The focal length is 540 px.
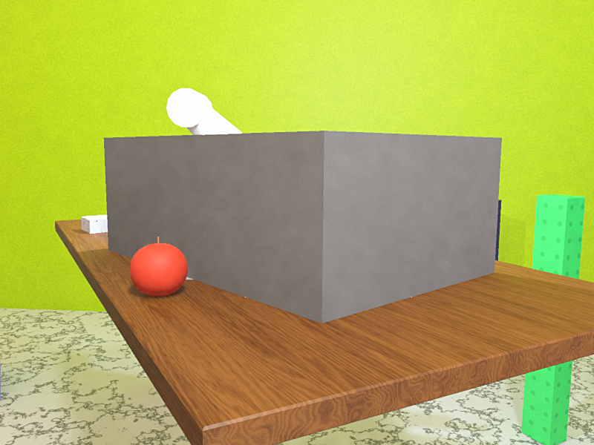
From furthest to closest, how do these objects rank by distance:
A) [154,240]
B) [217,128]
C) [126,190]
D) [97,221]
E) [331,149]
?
[217,128], [97,221], [126,190], [154,240], [331,149]

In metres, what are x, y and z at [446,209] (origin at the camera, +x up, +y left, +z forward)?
(0.019, -0.215, 0.771)

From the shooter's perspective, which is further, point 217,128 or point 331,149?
point 217,128

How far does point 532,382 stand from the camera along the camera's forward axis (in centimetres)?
203.6

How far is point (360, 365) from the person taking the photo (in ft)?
1.65

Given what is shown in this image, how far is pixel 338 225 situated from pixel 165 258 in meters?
0.24

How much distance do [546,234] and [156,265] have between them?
165.6 cm

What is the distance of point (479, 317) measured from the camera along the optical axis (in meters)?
0.65

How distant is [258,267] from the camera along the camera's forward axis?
0.70 meters

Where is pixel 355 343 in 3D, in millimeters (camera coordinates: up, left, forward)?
(-126, -61, 559)

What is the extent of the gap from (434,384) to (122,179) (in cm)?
70.2

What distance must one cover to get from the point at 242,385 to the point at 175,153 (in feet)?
1.55

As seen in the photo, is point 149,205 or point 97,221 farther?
point 97,221

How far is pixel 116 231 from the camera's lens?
1023mm

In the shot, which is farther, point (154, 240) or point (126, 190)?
point (126, 190)

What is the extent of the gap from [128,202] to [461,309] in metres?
0.61

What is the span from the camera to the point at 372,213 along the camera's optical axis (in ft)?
2.17

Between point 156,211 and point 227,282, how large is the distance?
222 millimetres

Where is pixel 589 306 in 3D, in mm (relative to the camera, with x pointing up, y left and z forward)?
(-109, -379, 696)

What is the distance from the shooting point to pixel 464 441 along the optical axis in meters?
2.03

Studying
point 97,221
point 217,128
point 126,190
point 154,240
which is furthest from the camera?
point 217,128

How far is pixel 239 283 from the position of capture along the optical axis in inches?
29.00

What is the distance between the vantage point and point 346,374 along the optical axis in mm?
480
